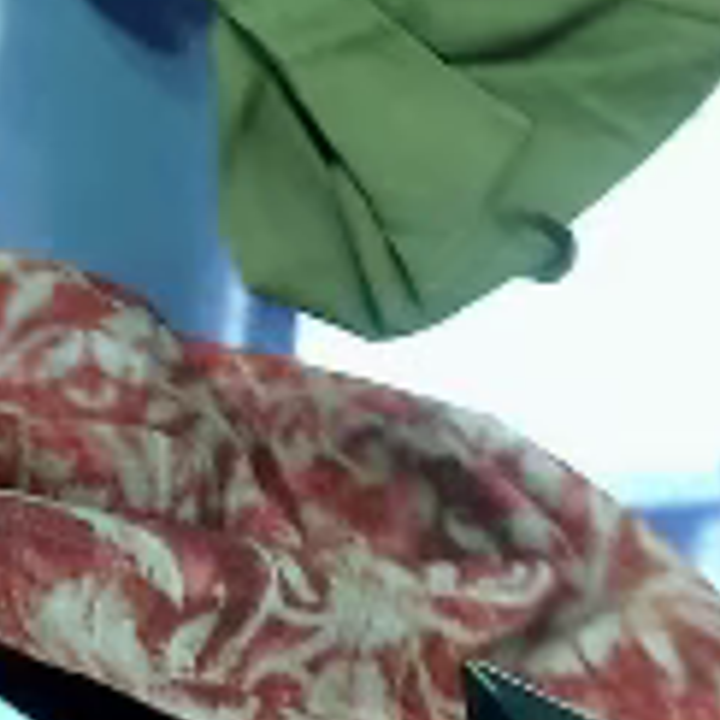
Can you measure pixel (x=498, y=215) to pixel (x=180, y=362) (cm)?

14.3 cm

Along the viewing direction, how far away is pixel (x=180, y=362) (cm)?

58.0 cm

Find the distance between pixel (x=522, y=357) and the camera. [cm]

55.7 cm

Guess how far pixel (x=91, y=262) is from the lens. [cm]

62.2 cm

